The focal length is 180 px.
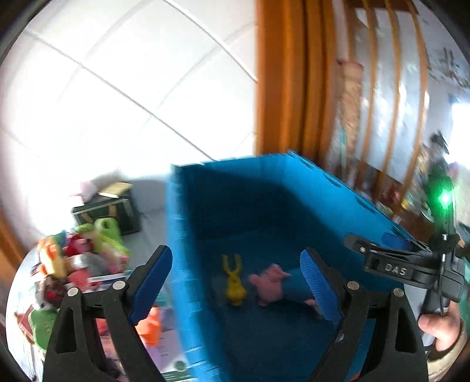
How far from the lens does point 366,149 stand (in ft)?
3.58

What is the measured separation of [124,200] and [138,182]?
0.498 feet

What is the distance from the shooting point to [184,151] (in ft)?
2.50

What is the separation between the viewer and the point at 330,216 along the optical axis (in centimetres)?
43.9

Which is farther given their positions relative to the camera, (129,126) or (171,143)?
(171,143)

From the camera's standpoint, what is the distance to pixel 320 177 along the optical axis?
458mm

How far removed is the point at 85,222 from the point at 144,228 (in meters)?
0.27

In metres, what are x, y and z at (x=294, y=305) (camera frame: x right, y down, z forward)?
(0.168, 0.300, 0.421)

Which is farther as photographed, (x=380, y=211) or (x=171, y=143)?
(x=171, y=143)

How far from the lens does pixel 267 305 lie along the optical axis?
431 mm

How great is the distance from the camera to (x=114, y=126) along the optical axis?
1.853 feet

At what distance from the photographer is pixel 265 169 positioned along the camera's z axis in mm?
600

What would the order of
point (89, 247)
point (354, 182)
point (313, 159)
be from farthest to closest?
1. point (354, 182)
2. point (313, 159)
3. point (89, 247)

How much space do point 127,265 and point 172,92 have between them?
0.68m

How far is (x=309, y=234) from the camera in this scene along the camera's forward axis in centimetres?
53.2

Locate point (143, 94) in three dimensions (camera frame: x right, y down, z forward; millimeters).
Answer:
(-358, -410, 559)

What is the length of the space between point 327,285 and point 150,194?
2.730 ft
